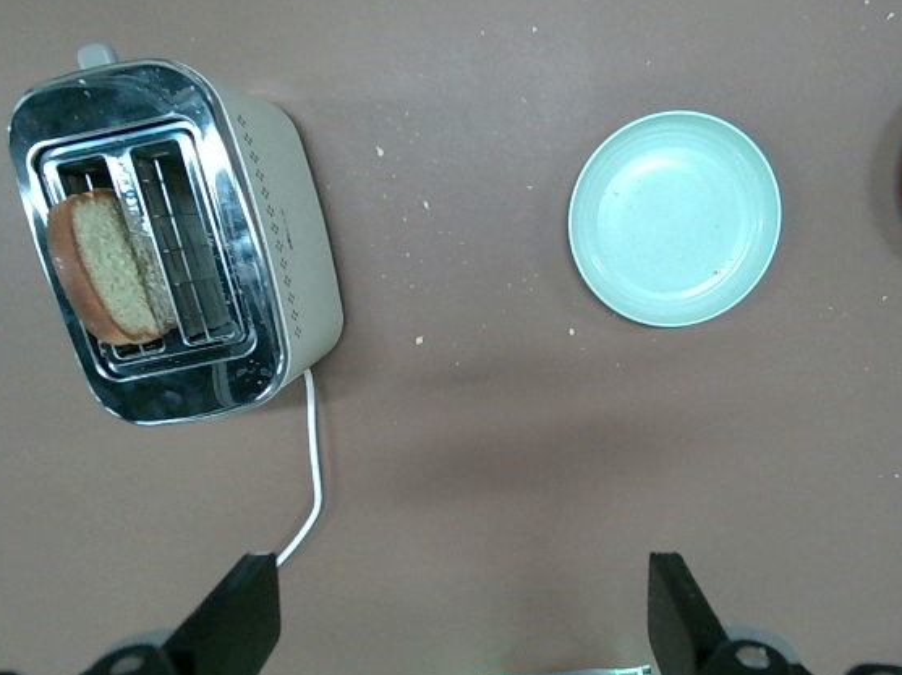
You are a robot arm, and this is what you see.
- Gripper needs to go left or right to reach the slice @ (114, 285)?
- Left
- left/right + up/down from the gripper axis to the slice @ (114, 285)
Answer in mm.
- Left: 245 millimetres / up: 69 millimetres
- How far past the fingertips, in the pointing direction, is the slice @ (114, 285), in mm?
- Approximately 247 millimetres
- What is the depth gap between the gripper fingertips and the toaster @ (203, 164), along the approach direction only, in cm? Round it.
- Approximately 27 centimetres
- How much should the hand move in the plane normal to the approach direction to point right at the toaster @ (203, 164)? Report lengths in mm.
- Left: 193 millimetres / up: 150 millimetres
